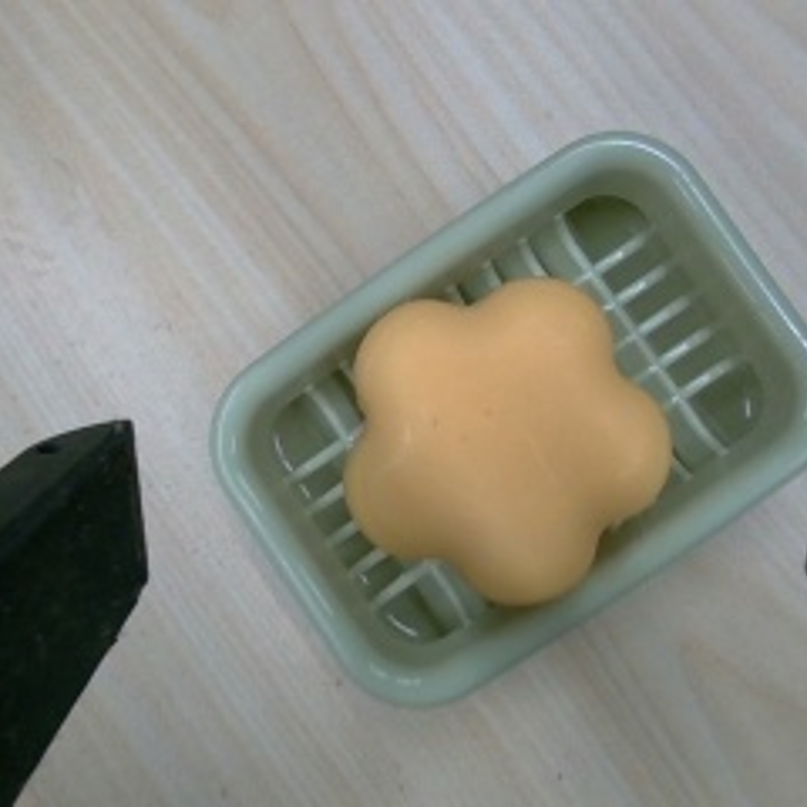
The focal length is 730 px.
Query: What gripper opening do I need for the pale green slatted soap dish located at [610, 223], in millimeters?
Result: 86 mm.
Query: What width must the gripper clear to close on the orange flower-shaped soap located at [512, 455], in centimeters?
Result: 5.7 cm.
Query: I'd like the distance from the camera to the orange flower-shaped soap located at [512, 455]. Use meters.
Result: 0.132 m.
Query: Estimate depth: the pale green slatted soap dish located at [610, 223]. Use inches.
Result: 6.7 in.
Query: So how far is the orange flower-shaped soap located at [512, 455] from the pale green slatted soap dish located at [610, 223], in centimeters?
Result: 6.9 cm.
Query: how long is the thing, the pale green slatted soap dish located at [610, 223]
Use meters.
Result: 0.122 m.
